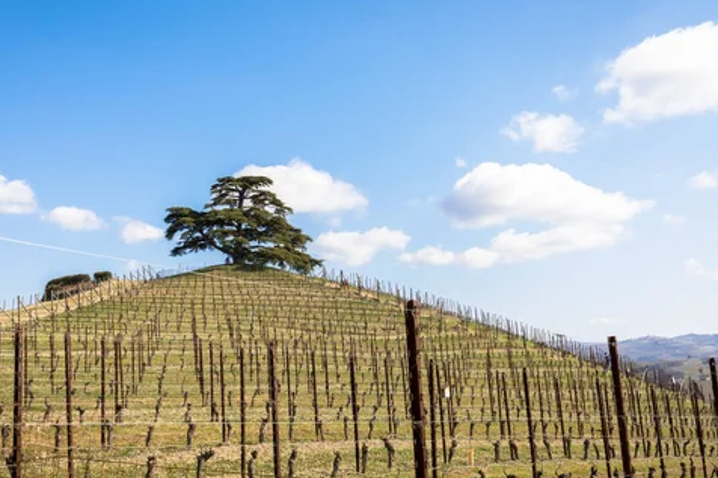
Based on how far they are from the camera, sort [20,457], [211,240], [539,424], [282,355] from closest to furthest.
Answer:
[20,457] → [539,424] → [282,355] → [211,240]

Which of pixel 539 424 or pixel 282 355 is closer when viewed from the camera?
pixel 539 424

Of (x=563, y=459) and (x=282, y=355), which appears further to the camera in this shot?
(x=282, y=355)

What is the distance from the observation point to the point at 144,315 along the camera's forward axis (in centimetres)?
4304

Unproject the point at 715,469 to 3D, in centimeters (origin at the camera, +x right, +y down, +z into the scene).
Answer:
(1214, 788, 2318)

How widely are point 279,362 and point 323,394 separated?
271 inches

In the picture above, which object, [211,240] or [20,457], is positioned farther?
[211,240]

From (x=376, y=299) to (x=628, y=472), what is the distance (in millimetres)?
49389

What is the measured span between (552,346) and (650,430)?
18837 mm

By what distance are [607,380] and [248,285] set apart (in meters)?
28.6

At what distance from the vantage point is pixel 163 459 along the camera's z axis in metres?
17.1

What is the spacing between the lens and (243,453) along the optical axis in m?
14.6

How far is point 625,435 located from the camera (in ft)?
29.7

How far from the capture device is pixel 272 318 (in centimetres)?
4412

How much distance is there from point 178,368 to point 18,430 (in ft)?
85.9

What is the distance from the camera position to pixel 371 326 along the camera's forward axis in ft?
152

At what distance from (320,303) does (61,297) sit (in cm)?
2113

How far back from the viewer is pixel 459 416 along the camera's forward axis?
29.6 m

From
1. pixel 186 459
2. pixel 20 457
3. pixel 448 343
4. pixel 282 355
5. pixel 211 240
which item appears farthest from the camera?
pixel 211 240

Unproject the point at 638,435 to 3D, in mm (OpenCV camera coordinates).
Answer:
(12549, 8831, 30425)

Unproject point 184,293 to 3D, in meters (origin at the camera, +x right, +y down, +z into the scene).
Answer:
(-13.94, 4.36, 52.57)

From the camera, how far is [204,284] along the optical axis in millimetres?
57142

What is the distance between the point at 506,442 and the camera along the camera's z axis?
2471cm
